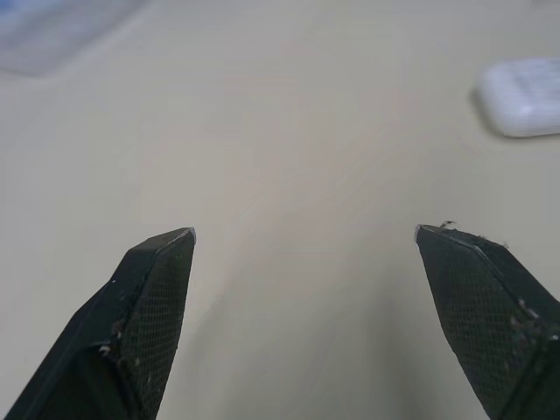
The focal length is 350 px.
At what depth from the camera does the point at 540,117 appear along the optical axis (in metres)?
0.175

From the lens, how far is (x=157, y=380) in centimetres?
7.0

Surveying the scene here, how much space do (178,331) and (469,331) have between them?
0.068m

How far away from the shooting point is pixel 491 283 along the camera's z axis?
65 millimetres

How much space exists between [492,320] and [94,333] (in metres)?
0.074

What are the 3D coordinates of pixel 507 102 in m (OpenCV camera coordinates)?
(0.131, -0.061, 0.187)

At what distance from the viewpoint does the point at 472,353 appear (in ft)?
0.234

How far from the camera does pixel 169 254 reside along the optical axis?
7.8cm

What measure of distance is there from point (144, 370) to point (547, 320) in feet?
0.236

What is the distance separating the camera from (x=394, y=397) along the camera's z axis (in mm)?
91

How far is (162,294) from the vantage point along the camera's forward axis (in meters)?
0.074

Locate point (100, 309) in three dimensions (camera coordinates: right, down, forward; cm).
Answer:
(-3.2, 1.8, 6.1)

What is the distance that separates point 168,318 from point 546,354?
0.073m

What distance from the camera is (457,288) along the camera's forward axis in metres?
0.078

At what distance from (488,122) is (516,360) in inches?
6.53

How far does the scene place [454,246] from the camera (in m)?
0.078

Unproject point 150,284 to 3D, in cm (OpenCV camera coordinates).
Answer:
(-2.6, 1.5, 6.7)
